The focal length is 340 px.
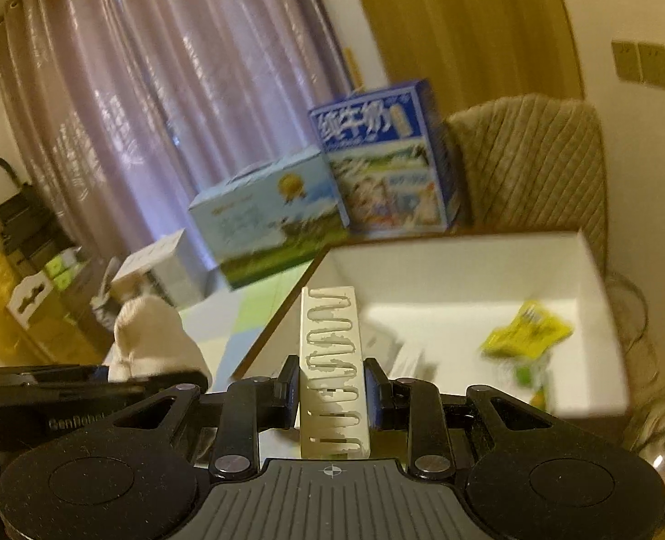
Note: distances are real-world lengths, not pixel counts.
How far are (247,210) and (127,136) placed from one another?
4.161 ft

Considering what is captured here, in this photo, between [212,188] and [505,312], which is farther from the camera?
[212,188]

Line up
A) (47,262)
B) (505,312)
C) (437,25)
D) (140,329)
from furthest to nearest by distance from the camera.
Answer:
(47,262) > (437,25) > (505,312) > (140,329)

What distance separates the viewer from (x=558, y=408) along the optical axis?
0.27 m

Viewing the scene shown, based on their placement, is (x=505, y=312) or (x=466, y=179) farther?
(x=466, y=179)

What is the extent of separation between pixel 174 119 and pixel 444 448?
1678mm

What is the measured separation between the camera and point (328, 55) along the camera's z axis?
1245 millimetres

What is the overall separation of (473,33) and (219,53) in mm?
1154

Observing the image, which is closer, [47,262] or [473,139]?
[473,139]

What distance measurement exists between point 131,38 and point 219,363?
157.7 cm

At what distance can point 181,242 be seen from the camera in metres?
0.70

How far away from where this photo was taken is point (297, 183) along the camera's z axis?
0.62 metres

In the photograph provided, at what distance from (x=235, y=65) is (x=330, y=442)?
5.214 ft

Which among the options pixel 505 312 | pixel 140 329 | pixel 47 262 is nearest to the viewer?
pixel 140 329

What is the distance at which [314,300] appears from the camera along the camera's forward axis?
14.9 centimetres

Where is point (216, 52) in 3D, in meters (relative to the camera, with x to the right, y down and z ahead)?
(-0.516, -0.979, 1.245)

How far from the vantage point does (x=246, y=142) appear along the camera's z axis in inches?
58.33

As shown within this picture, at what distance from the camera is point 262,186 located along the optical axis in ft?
2.00

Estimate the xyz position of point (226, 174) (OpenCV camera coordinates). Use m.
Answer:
(-0.506, -0.460, 1.541)

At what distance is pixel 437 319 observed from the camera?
451 millimetres

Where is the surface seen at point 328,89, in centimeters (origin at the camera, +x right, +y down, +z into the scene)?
(-1.7, -76.6, 131.1)

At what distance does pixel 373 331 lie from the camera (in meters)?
0.42

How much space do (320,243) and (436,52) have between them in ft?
1.57
